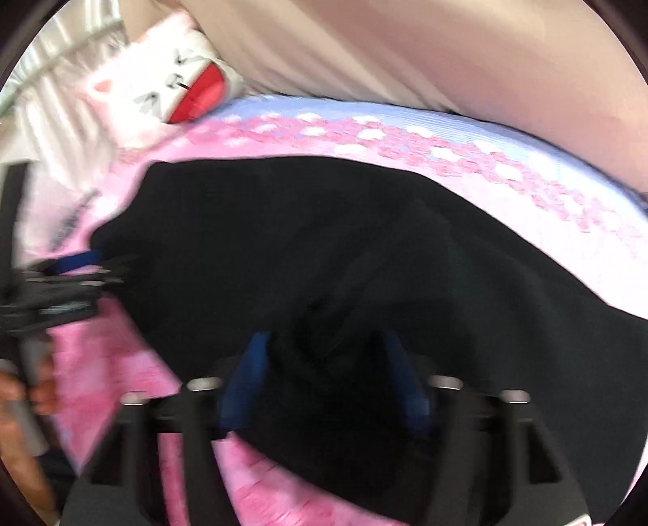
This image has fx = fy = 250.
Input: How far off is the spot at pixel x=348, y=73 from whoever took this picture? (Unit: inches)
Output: about 13.3 inches
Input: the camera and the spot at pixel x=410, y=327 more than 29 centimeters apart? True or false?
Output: false
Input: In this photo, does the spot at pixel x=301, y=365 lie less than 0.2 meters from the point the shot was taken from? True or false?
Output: true
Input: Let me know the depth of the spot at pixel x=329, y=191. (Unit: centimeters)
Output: about 18.9 centimeters
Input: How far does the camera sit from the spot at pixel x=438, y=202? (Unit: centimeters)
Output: about 17.3 centimeters
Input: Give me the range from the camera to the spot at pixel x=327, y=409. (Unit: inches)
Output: about 4.5 inches
